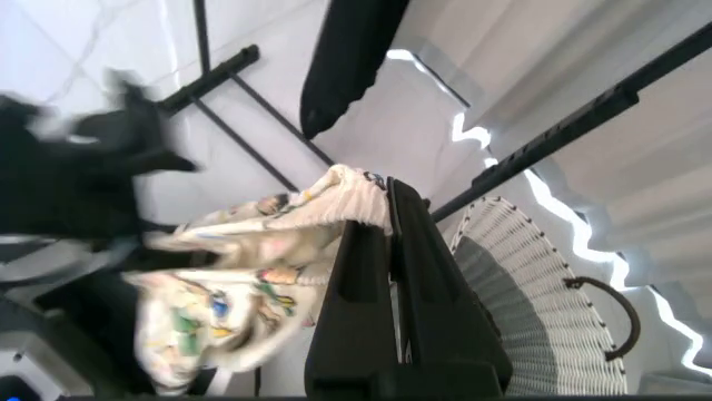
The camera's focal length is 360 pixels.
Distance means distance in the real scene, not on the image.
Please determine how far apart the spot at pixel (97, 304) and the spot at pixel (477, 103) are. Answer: 117.5 centimeters
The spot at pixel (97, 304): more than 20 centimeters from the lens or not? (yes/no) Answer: Yes
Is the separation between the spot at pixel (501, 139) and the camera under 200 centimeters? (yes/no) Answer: Yes
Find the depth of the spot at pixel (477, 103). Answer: 122.8 centimeters
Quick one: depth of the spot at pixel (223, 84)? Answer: 106.9 centimeters
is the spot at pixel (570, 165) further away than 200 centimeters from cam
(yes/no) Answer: No
